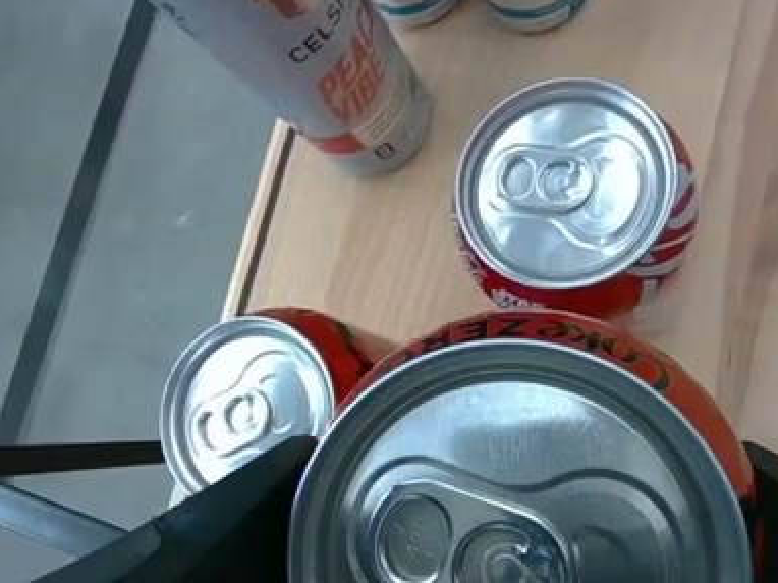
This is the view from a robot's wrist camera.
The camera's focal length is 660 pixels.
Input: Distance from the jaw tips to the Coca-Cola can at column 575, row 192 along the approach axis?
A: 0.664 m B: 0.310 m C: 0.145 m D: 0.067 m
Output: D: 0.067 m
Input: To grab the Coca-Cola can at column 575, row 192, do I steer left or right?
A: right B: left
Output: A: right
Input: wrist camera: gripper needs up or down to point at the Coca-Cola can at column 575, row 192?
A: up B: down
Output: A: up
